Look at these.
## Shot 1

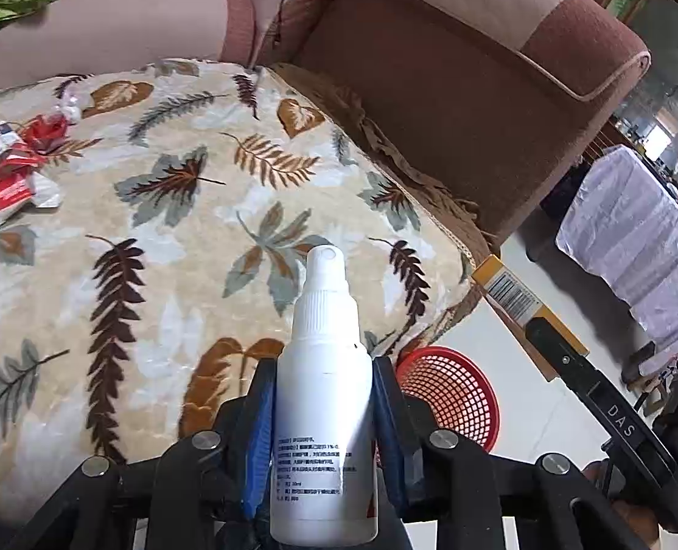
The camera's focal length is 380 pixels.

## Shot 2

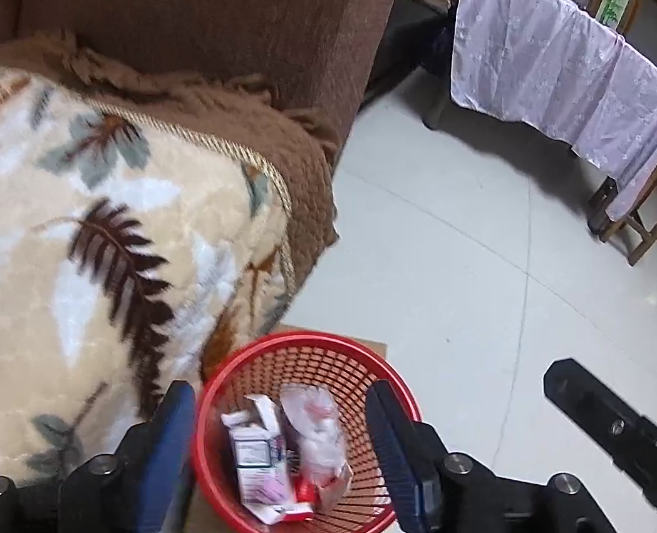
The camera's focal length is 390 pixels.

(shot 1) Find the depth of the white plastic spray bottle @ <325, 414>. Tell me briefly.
Maybe 9.5 centimeters.

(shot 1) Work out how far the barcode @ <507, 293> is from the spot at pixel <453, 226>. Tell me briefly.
41.4 centimeters

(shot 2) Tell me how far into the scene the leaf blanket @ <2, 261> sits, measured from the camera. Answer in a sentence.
The depth is 20.6 centimeters.

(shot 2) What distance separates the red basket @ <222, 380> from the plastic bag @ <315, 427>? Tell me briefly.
approx 11.0 centimeters

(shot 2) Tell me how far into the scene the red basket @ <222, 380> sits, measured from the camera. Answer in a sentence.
The depth is 31.7 centimeters.

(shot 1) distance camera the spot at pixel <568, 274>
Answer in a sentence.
It's about 186.7 centimeters away.

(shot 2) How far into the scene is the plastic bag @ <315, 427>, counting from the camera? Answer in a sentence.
It's about 35.9 centimeters away.

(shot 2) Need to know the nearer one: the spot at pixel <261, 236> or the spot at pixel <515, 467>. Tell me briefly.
The spot at pixel <261, 236>, I think.

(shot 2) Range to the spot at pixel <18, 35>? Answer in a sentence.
It's 49.6 centimeters away.

